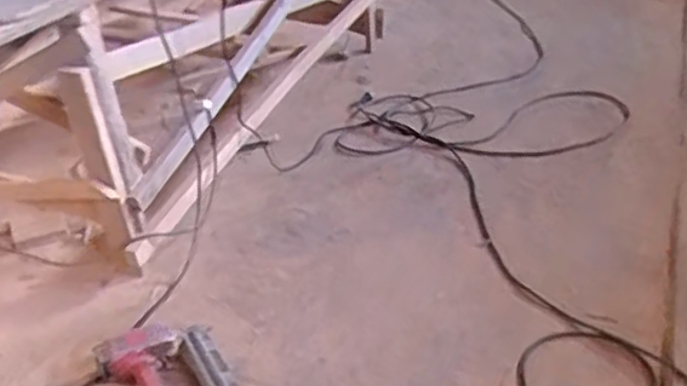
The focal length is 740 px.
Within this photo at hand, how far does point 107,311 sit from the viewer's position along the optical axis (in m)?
1.82

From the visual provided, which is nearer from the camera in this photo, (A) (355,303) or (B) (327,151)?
(A) (355,303)

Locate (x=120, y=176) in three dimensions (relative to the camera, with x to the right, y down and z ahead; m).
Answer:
(-0.537, -0.040, 1.830)

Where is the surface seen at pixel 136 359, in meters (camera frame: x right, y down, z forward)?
(-0.422, 0.342, 1.530)

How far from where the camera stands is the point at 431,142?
2561 mm

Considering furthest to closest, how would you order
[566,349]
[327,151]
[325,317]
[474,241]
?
[327,151] → [474,241] → [325,317] → [566,349]

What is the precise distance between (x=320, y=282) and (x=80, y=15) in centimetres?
82.8

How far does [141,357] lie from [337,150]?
1.28 m

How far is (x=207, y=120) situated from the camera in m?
2.20

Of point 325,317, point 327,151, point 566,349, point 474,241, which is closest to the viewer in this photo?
point 566,349

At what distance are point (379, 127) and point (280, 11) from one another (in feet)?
1.89

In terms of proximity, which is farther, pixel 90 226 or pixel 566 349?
pixel 90 226

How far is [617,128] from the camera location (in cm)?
269.8

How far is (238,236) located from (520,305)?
0.82 metres

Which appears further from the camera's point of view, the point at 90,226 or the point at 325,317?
the point at 90,226

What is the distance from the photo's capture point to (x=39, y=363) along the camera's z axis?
1.63 m

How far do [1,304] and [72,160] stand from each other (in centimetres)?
76.4

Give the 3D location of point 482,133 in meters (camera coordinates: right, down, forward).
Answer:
(0.493, -0.210, 2.602)

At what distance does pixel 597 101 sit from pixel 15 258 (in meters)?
2.08

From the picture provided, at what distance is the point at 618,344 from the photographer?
1.56 meters

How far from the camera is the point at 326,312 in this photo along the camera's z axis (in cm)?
175.3

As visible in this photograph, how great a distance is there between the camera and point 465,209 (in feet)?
7.19

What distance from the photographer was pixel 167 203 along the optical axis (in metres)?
1.91
